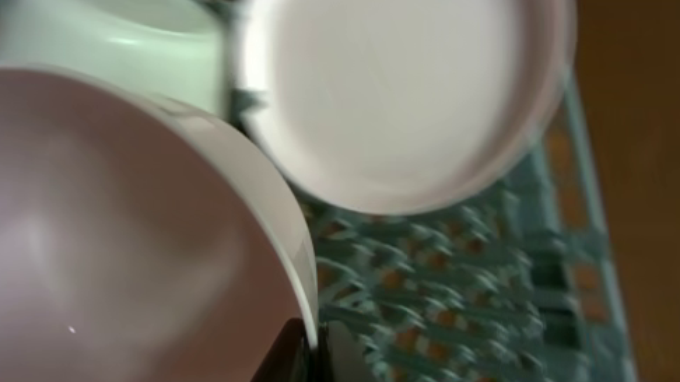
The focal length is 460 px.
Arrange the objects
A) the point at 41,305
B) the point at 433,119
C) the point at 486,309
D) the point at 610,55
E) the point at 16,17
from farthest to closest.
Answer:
the point at 610,55 > the point at 486,309 > the point at 433,119 > the point at 16,17 > the point at 41,305

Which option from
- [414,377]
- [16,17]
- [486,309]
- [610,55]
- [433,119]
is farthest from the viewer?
[610,55]

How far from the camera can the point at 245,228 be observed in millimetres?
136

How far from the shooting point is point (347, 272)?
372 mm

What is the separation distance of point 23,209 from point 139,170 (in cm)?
3.7

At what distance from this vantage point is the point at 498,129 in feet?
0.768

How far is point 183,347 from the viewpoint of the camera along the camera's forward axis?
0.143m

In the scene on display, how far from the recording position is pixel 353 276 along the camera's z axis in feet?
1.231

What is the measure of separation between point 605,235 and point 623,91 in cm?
21.8

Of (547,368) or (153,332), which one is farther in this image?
(547,368)

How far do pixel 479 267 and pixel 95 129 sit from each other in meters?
0.393

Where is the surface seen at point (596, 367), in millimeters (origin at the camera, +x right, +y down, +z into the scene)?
(241, 166, 443)

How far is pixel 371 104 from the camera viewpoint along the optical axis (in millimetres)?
264

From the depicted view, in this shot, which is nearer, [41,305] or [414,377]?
[41,305]

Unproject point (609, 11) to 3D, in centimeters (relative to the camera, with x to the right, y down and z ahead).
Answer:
(30.8, -20.6, 53.0)

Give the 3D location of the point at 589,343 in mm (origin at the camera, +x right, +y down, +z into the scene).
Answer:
(237, 145, 447)

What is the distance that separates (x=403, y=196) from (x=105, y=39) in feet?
0.548

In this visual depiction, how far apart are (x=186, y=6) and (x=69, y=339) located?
17.5 centimetres

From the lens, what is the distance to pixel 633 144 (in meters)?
0.544

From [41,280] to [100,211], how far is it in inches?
1.10

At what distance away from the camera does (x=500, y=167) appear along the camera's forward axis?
8.85 inches

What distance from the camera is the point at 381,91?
10.29 inches

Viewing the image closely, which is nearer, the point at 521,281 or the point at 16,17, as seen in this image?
the point at 16,17
